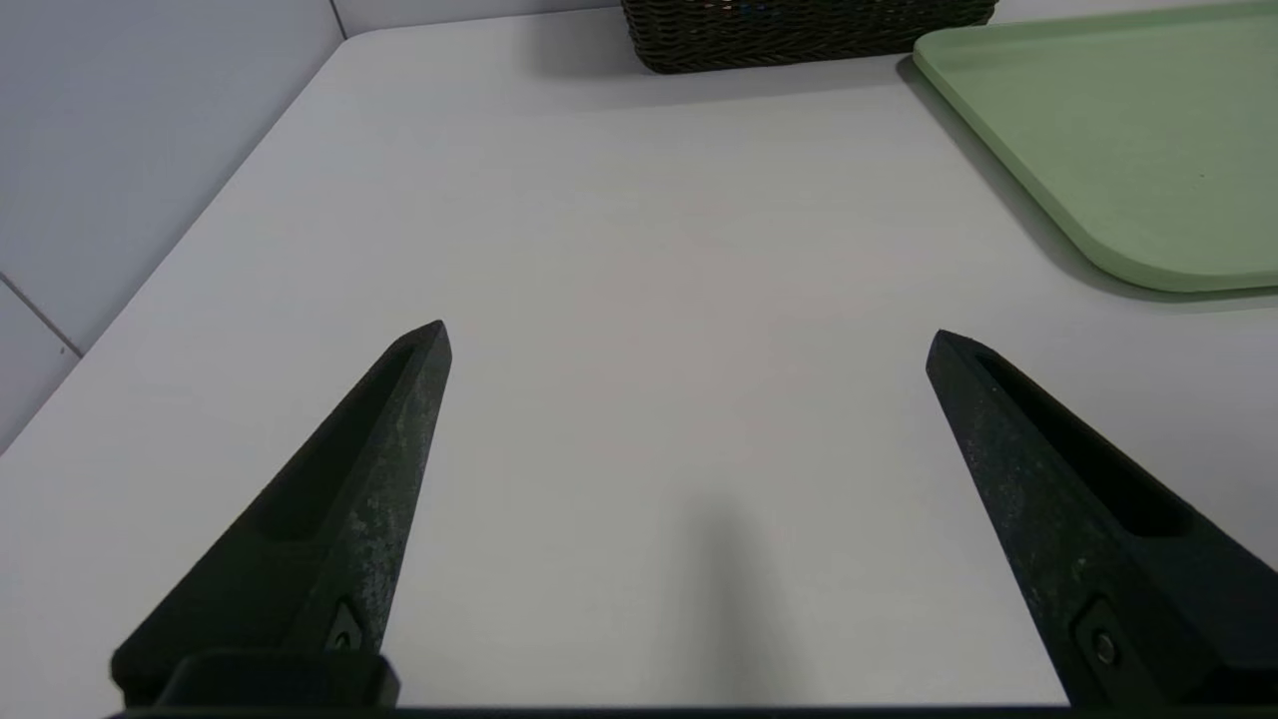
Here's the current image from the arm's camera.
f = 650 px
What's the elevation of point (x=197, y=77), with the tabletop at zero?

About 50 millimetres.

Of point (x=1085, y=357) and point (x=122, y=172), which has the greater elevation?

Point (x=122, y=172).

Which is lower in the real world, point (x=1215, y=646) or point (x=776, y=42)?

Point (x=776, y=42).

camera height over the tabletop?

About 173 millimetres.

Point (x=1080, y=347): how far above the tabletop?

About 0 millimetres.

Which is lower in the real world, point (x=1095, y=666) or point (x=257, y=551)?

Point (x=1095, y=666).

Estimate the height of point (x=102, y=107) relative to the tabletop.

About 66 millimetres.

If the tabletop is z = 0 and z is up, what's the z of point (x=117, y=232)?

About 24 millimetres.

